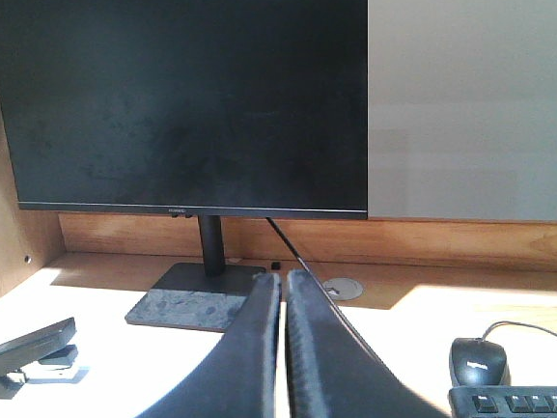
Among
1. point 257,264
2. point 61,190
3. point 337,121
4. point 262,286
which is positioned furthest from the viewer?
point 257,264

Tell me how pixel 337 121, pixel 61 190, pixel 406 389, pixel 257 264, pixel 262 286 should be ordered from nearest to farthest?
pixel 406 389 < pixel 262 286 < pixel 337 121 < pixel 61 190 < pixel 257 264

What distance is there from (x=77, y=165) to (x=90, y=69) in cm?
14.3

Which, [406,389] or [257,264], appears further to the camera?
[257,264]

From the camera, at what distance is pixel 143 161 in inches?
26.63

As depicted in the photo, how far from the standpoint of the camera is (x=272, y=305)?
99 millimetres

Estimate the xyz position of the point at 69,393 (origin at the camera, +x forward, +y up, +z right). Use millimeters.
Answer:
(575, -215, -243)

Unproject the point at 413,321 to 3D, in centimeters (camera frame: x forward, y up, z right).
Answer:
(67.4, -15.7, 18.8)

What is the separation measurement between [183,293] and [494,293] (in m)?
0.477

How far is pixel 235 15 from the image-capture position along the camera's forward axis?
22.97 inches

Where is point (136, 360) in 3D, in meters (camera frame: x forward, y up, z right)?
(0.630, -0.195, -0.182)

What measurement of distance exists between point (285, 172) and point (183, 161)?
0.473 ft

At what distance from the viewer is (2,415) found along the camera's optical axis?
1.780 ft

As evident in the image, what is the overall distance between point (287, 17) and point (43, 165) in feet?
1.384

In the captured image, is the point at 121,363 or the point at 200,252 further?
the point at 200,252

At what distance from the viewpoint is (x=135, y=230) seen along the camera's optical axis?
922mm

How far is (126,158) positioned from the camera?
681mm

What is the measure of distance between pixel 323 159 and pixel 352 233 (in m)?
0.250

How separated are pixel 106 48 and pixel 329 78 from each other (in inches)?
11.91

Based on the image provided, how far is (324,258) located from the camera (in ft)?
2.816

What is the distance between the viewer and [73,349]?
57.9 centimetres

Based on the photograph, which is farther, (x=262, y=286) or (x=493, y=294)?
(x=493, y=294)

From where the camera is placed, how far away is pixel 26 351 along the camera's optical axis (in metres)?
0.568
